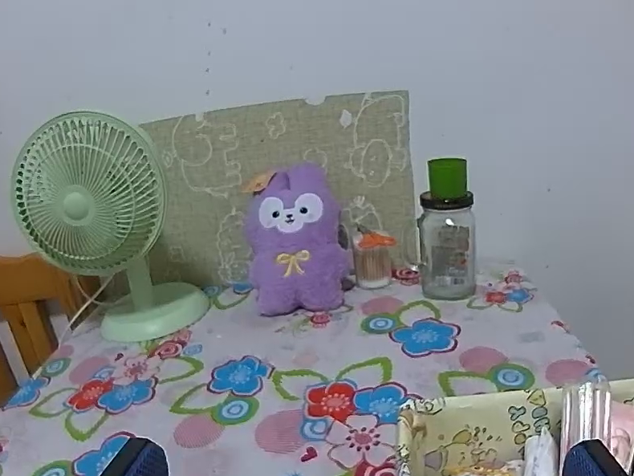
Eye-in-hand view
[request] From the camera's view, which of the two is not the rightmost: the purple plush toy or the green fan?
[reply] the green fan
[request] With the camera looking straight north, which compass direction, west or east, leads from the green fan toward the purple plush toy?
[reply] east
